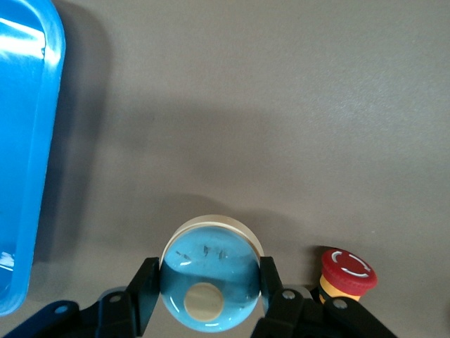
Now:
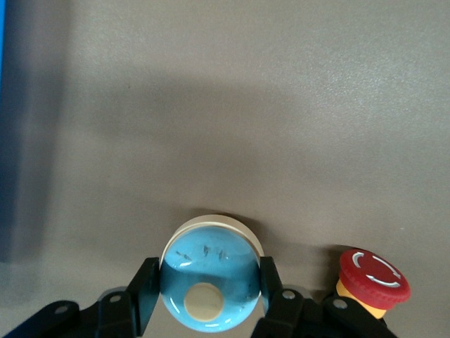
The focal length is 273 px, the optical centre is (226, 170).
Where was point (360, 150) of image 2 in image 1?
[335, 168]
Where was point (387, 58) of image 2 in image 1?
[353, 98]
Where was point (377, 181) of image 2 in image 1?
[351, 193]
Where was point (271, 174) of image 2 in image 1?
[266, 187]
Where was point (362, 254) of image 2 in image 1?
[340, 253]
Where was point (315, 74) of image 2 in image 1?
[298, 110]
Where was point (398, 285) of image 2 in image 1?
[367, 276]
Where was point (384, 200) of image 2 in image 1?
[357, 208]
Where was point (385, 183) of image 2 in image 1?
[357, 194]
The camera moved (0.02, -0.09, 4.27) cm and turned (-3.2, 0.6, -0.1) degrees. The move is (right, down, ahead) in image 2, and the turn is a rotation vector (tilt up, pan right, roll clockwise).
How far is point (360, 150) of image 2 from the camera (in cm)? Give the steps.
Match in image 1: (335, 168)
Lens distortion: small
Corrected for the turn = (335, 168) rotated by (3.2, -0.6, 0.1) degrees = (332, 153)
Parallax in x = 332 - 360 = -28 px
Pixels from centre = 332 - 226 = 106 px
Depth = (focal length * move right - pixels from centre * move ahead) / parallax = (273 * 0.02 - 106 * 4.27) / (-28) = (5.46 - 452.62) / (-28) = -447.16 / (-28) = 16.0 cm
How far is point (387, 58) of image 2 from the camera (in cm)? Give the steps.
Match in image 1: (353, 98)
Lens distortion: small
Corrected for the turn = (353, 98) rotated by (3.2, -0.6, 0.1) degrees = (352, 82)
Parallax in x = 352 - 387 = -35 px
Pixels from centre = 352 - 226 = 126 px
Depth = (focal length * move right - pixels from centre * move ahead) / parallax = (273 * 0.02 - 126 * 4.27) / (-35) = (5.46 - 538.02) / (-35) = -532.56 / (-35) = 15.2 cm
